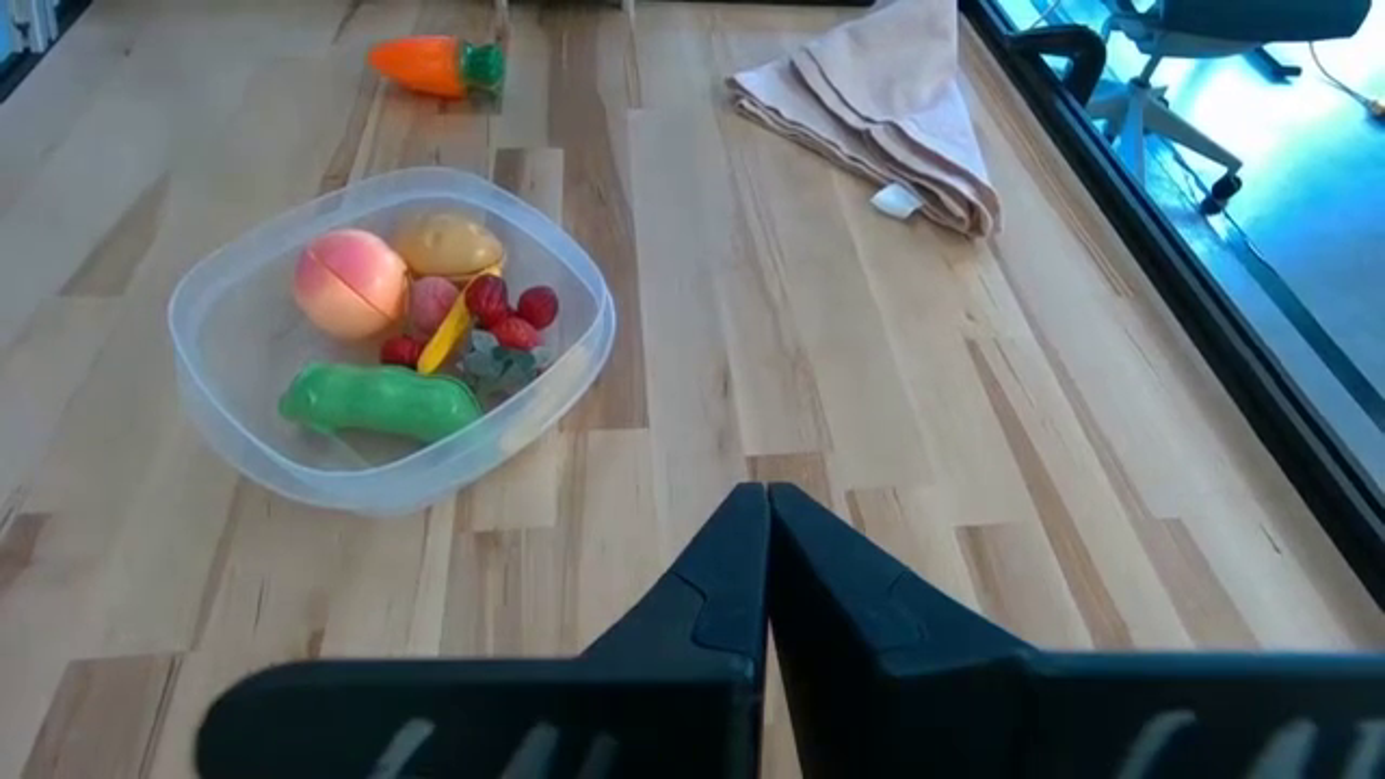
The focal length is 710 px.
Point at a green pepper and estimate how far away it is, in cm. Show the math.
Pixel: (381, 399)
Edges: (378, 431), (384, 367)
Size in pixels = sqrt((384 - 378)**2 + (431 - 367)**2) = 64 px
True size ~ 2.8 cm
Depth = focal length * true size / size in pixels = 710 * 2.8 / 64 = 31.1 cm
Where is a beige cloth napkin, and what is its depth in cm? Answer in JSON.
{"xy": [858, 96], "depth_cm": 50.8}
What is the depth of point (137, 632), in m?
0.26
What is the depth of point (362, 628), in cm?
27.0
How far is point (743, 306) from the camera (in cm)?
39.0
